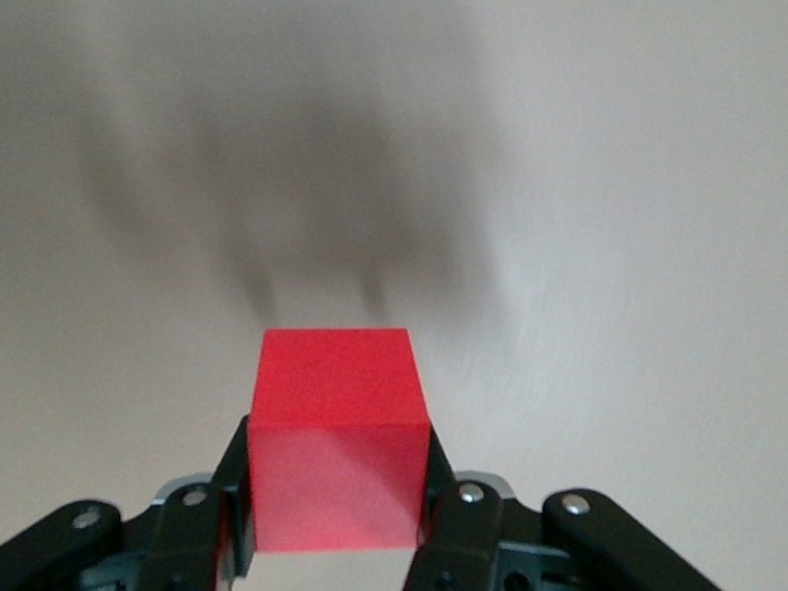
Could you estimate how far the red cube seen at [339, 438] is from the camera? The depth is 12.0 centimetres.
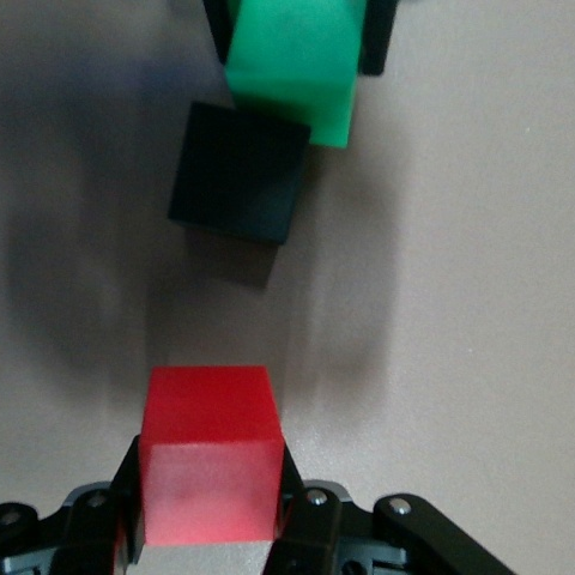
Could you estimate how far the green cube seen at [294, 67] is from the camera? The depth is 12.8 centimetres.
